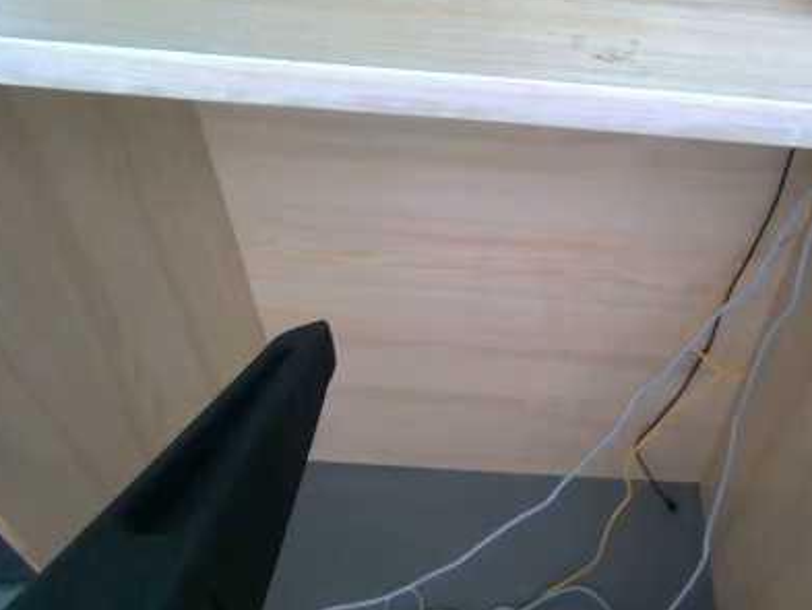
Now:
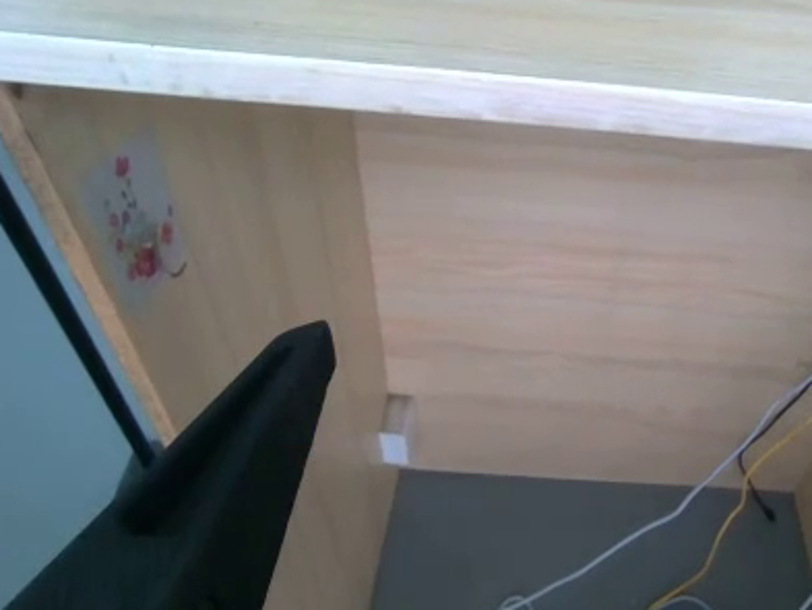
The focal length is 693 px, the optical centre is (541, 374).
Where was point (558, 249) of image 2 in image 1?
[421, 237]
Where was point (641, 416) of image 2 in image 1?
[534, 406]
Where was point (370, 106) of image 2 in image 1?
out of view
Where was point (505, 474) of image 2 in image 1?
[409, 465]
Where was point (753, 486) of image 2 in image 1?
[651, 477]
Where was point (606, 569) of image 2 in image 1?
[499, 559]
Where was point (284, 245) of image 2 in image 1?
[76, 225]
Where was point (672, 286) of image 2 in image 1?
[540, 274]
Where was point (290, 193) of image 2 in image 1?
[86, 175]
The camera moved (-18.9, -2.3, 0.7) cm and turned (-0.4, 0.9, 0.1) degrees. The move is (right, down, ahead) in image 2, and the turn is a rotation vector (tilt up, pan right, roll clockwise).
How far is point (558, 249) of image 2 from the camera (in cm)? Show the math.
Same point in image 1: (421, 237)
Lens distortion: small
Corrected for the turn = (421, 237) rotated by (0.4, -0.9, -0.1) degrees = (409, 232)
Shift in x = 409 - 558 = -149 px
Pixels from centre = 409 - 541 = -132 px
Depth = (focal length * move right - pixels from centre * move ahead) / shift = (693 * (-18.9) - (-132) * 0.7) / (-149) = (-13097.7 - (-92.4)) / (-149) = -13005.3 / (-149) = 87.3 cm
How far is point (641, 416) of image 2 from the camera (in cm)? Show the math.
Same point in image 1: (534, 406)
Lens distortion: small
Corrected for the turn = (534, 406) rotated by (0.4, -0.9, -0.1) degrees = (523, 401)
Shift in x = 523 - 641 = -118 px
Pixels from centre = 523 - 541 = -18 px
Depth = (focal length * move right - pixels from centre * move ahead) / shift = (693 * (-18.9) - (-18) * 0.7) / (-118) = (-13097.7 - (-12.6)) / (-118) = -13085.1 / (-118) = 110.9 cm
